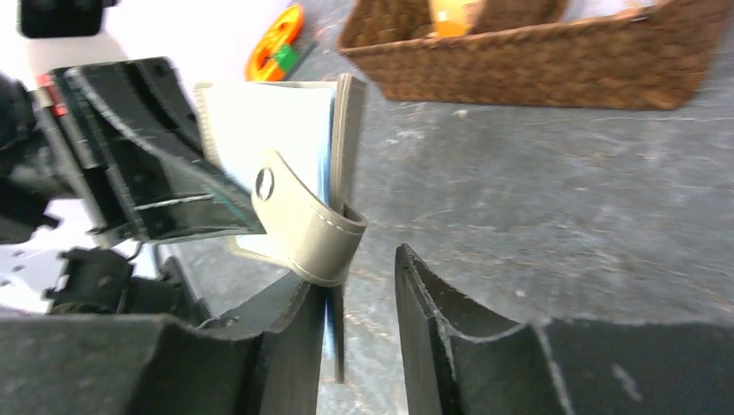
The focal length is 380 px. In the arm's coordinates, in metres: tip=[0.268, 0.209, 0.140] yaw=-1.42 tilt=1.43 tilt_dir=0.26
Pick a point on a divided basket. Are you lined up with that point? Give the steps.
Divided basket: at (625, 60)
Going straight down, the gripper lands at: (361, 250)
Gap right in the image ~ 0.112 m
Gap up in the image ~ 0.103 m
Image right, in the arm's axes = (cos(yaw), sin(yaw)) = (cos(-1.42), sin(-1.42)) = (0.150, -0.989)
Image up, in the arm's axes = (-sin(yaw), cos(yaw)) = (0.989, 0.150)
Move = gap right * image right + gap up * image up = 0.112 * (0.150, -0.989) + 0.103 * (0.989, 0.150) = (0.119, -0.095) m
Target = tip + move = (0.268, 0.209) + (0.119, -0.095) = (0.387, 0.114) m
Distance to move = sqrt(0.119**2 + (-0.095)**2) = 0.152 m
Lined up (within 0.02 m)? 0.152 >= 0.02, so no
